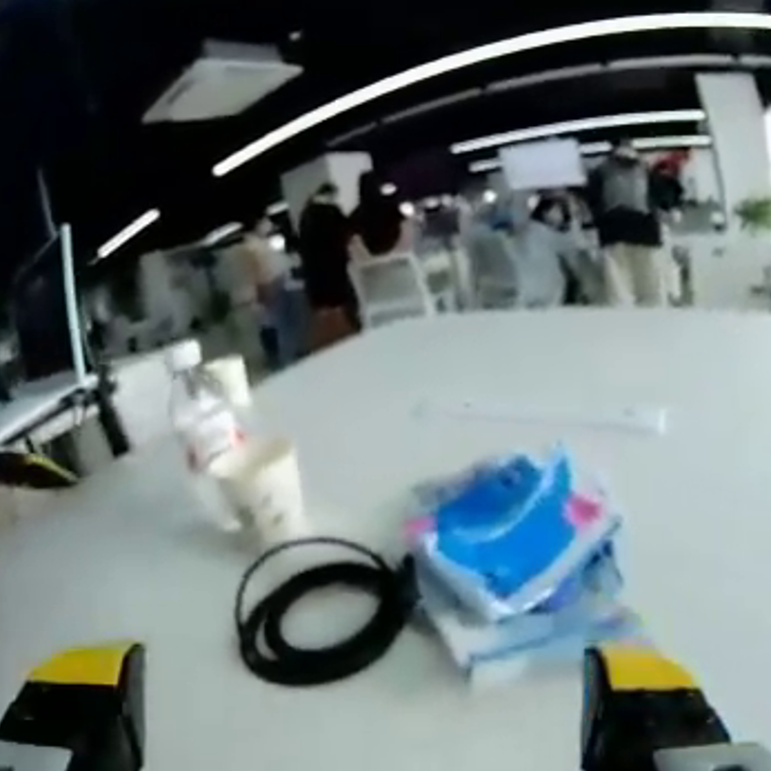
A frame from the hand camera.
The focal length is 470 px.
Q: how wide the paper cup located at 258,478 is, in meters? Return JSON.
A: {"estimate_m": 0.058}
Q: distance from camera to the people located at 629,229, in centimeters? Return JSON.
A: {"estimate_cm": 204.9}
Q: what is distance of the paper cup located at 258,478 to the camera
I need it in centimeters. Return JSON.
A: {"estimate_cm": 34.7}
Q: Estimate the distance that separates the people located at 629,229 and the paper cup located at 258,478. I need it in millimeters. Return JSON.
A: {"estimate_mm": 2584}
